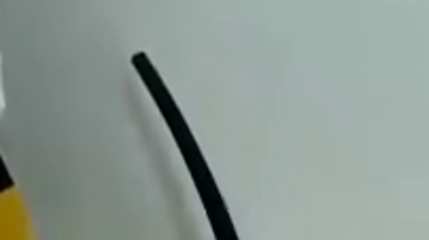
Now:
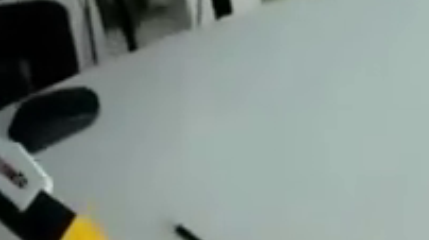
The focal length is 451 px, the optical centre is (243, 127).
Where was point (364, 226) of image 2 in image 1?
[426, 161]
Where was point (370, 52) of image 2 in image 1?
out of view
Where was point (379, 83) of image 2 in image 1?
out of view
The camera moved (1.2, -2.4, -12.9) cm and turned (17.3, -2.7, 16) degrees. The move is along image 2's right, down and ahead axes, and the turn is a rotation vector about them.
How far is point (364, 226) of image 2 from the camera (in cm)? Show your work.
Match in image 1: (426, 161)
Lens distortion: too large to triangulate
Depth by eye ≈ 29.9 cm
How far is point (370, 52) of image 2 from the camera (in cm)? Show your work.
Match in image 1: out of view, so can't triangulate
Depth by eye ≈ 47.3 cm
